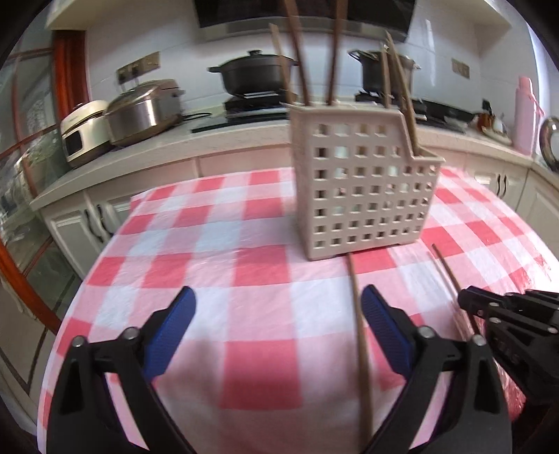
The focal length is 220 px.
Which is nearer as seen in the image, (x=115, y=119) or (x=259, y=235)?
(x=259, y=235)

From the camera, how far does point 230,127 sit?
16.48 inches

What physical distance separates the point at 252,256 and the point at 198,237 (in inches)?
3.47

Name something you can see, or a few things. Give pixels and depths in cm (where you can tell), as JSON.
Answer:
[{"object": "black hob", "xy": [245, 115]}, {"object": "rice cooker", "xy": [143, 112], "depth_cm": 51.5}, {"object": "red-and-white checked cloth", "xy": [266, 314], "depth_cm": 17.5}, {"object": "pale countertop", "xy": [147, 154], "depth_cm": 38.6}]

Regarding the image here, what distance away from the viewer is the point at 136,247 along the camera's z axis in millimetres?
268

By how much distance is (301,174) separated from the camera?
18.7 centimetres

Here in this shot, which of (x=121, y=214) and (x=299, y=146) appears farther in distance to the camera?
(x=121, y=214)

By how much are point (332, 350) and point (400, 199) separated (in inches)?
5.86

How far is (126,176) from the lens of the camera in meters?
0.42

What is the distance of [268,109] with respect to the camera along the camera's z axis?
21.78 inches

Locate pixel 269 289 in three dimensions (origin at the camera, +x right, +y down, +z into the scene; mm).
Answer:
(-8, 56, 197)

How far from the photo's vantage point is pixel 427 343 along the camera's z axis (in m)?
0.06

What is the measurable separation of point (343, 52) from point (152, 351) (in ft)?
3.71

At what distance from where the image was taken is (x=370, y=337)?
0.475ft

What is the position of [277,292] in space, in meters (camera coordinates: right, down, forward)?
(-0.001, 0.058, 0.193)

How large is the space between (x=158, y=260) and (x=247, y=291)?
13.2 centimetres

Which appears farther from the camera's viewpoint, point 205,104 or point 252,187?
point 205,104

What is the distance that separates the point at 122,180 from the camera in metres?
0.43
